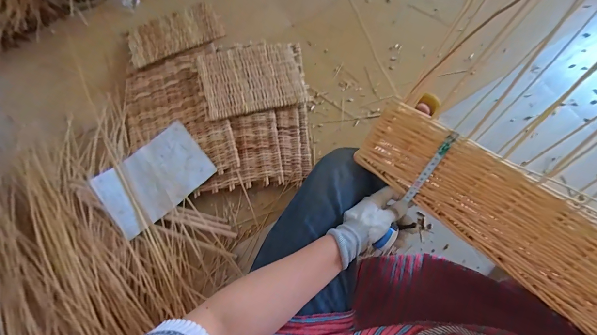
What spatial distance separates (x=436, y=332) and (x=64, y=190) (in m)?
0.979

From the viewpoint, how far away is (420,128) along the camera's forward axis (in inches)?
18.02

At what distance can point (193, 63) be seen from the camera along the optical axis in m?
0.932

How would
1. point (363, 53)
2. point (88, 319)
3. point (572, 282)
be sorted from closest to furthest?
point (572, 282), point (88, 319), point (363, 53)

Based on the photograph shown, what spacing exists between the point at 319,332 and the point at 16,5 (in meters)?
1.361

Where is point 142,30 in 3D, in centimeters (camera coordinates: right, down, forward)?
(-57.7, -50.9, 104.7)

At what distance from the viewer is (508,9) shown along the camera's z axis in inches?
38.40

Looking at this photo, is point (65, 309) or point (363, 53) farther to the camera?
point (363, 53)

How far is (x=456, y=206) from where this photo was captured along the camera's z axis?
46.4 centimetres

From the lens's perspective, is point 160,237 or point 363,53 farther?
point 363,53

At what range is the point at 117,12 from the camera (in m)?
1.089

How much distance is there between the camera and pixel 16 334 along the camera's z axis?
0.684 meters

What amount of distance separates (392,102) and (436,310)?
531mm

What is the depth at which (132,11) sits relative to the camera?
3.631 feet

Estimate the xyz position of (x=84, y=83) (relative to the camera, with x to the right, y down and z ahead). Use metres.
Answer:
(-0.751, -0.293, 0.990)

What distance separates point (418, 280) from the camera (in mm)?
742

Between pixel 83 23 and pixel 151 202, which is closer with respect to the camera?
pixel 151 202

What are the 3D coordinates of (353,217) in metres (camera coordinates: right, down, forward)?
(0.088, 0.079, 0.447)

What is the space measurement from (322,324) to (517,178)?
1.203 feet

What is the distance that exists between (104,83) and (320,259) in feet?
3.460

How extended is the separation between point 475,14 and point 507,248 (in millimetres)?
924

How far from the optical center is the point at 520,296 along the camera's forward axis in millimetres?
588

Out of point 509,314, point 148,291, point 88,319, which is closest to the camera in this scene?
point 509,314
